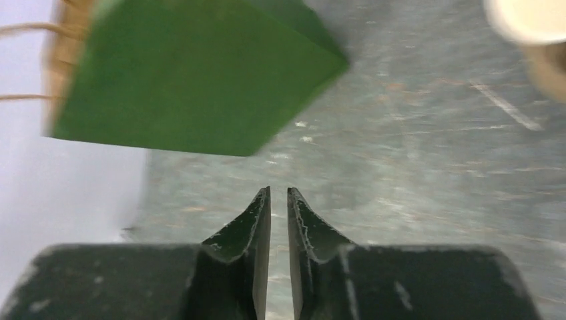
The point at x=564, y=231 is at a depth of 9 inches.
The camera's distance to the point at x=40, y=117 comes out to 25 inches.
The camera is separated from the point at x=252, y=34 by 10 inches.
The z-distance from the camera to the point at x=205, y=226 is 22 inches.
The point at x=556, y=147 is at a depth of 9 inches.
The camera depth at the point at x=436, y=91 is 12 inches.
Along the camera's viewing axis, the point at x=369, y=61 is 14 inches out.
